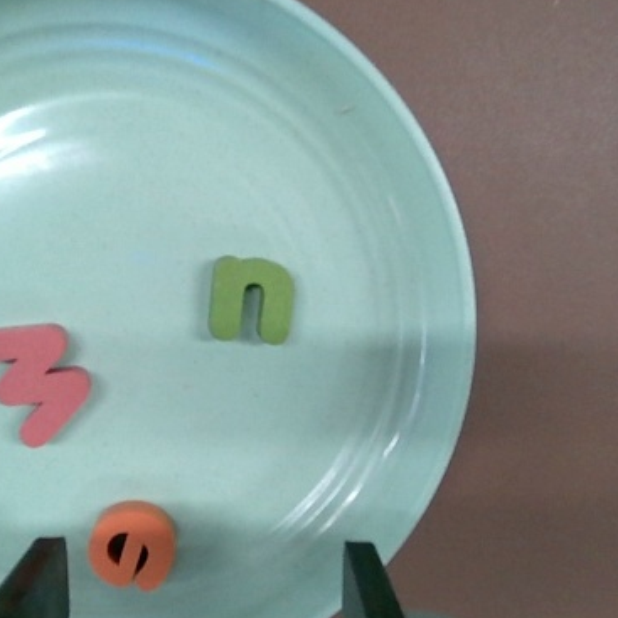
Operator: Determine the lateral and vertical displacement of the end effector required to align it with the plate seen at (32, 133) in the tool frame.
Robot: 4.8cm left; 11.2cm up.
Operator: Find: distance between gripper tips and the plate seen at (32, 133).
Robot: Roughly 12.4cm.
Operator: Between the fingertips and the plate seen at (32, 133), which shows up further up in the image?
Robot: The plate seen at (32, 133).
